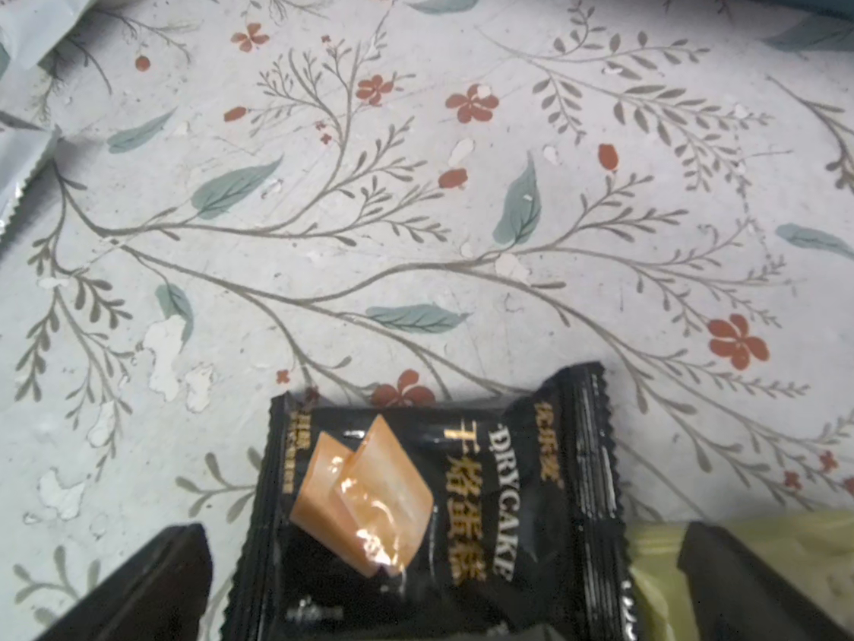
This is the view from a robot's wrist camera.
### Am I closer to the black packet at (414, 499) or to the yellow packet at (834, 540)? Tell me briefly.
The black packet is the closer one.

